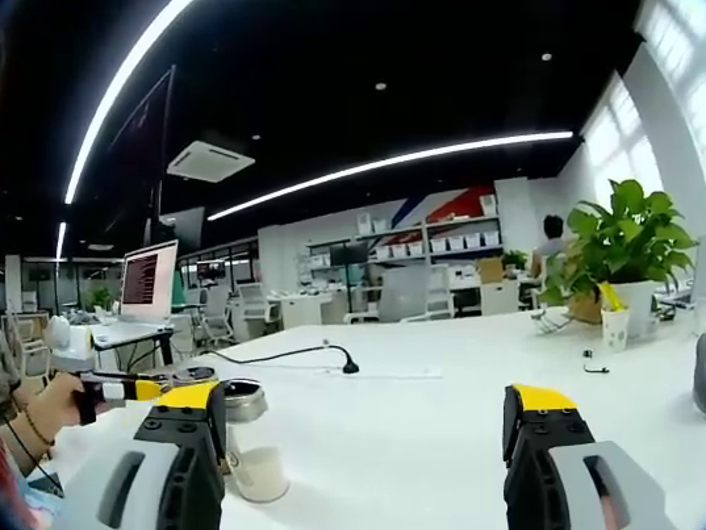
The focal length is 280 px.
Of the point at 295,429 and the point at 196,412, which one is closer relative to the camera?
the point at 196,412

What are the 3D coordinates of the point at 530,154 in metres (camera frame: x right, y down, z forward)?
(3.053, -1.927, 3.824)

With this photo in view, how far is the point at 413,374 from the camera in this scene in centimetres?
52.9

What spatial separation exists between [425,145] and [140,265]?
3.714 metres

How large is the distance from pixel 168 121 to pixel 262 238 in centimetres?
514.2

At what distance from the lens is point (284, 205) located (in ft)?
17.259

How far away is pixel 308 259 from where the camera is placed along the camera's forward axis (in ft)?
18.083

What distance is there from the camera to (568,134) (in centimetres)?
254.2

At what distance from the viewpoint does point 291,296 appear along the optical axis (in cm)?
387.8

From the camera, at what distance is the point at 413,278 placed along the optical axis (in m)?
1.957

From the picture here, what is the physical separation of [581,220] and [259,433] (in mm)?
749

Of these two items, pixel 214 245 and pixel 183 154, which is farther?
pixel 214 245

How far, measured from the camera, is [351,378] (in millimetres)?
551

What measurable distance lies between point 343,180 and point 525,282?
134.61 inches

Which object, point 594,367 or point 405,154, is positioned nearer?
point 594,367

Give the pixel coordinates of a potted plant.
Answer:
(622, 245)

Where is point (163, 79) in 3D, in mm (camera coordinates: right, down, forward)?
(-559, -533, 527)

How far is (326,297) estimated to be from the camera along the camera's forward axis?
4.056 meters
